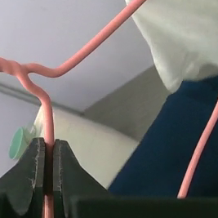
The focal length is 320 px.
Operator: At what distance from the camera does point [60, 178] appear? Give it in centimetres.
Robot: The z-distance from the camera to point [60, 178] is 9.2 cm.
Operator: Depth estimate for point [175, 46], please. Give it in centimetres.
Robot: Along the camera's viewing axis, point [175, 46] is 47.5 cm out.
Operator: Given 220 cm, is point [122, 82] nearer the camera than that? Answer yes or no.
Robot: Yes
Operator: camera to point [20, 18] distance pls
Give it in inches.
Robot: Point [20, 18] lies at roughly 32.2 in from the camera.
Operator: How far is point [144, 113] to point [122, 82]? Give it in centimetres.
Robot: Between point [144, 113] and point [122, 82], the distance is 17.7 cm.
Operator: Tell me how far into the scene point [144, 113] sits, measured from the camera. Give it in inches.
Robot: The camera is separated from point [144, 113] by 37.4 in.
